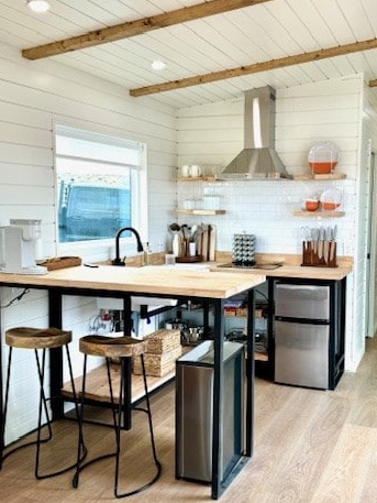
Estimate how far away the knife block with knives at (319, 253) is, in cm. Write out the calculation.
Edges: (302, 254), (336, 254)
Physical span ~ 31.9 cm
Span in the image = 336 - 302 = 34 px
Focal length ~ 520 px
Distance = focal length * physical span / span in the image = 520 * 31.9 / 34 = 487.9 cm
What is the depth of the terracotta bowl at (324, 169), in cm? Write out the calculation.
Edges: (309, 166), (336, 166)
Physical span ~ 24.6 cm
Span in the image = 336 - 309 = 27 px
Distance = focal length * physical span / span in the image = 520 * 24.6 / 27 = 473.8 cm
